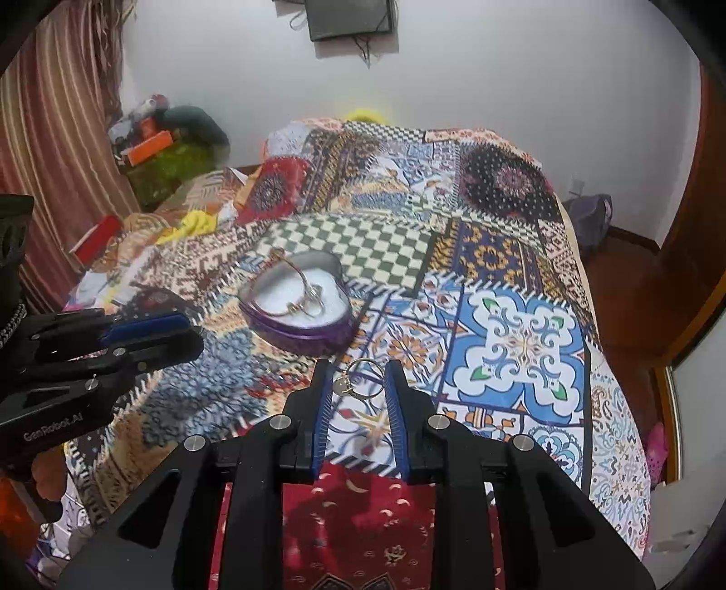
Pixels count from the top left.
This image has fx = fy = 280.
1. What is the 3D position of the pearl relative to the camera, given as x, y, z in cm with axes x right, y down, z forward?
0.4, 6.0, 20.6
